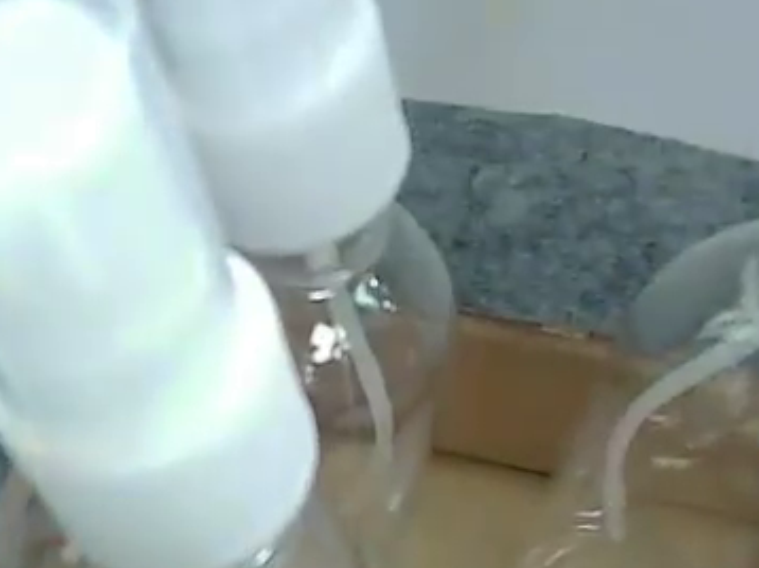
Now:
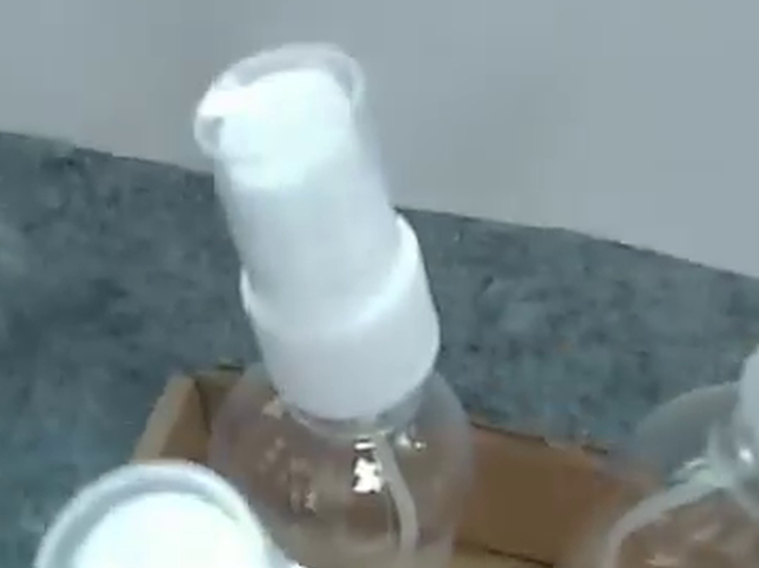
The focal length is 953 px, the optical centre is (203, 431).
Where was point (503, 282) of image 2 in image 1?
[492, 171]
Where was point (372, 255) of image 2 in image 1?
[315, 10]
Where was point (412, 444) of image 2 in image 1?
[380, 303]
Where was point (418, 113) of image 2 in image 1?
out of view
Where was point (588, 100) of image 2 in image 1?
out of view
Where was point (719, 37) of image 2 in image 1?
out of view
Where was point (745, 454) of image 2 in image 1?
out of view
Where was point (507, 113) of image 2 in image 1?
out of view
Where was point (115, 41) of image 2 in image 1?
out of view
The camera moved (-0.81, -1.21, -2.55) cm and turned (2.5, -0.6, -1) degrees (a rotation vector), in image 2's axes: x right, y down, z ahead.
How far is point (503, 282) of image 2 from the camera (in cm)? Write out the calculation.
In image 1: (492, 171)
Lens distortion: small
With the camera's turn undone = (492, 171) rotated by (-2.5, 0.6, 1) degrees = (504, 220)
Parallax in y = 220 - 282 = -62 px
Pixels from centre = 220 - 431 = -211 px
Depth = (focal length * move down - pixels from centre * move ahead) / parallax = (953 * (-1.21) - (-211) * (-2.55)) / (-62) = (-1153.13 - 538.05) / (-62) = -1691.18 / (-62) = 27.3 cm
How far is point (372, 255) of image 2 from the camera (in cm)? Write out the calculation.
In image 1: (315, 10)
Lens distortion: small
With the camera's turn undone = (315, 10) rotated by (-2.5, 0.6, 1) degrees = (330, 60)
Parallax in y = 60 - 255 = -195 px
Pixels from centre = 60 - 431 = -371 px
Depth = (focal length * move down - pixels from centre * move ahead) / parallax = (953 * (-1.21) - (-371) * (-2.55)) / (-195) = (-1153.13 - 946.05) / (-195) = -2099.18 / (-195) = 10.8 cm
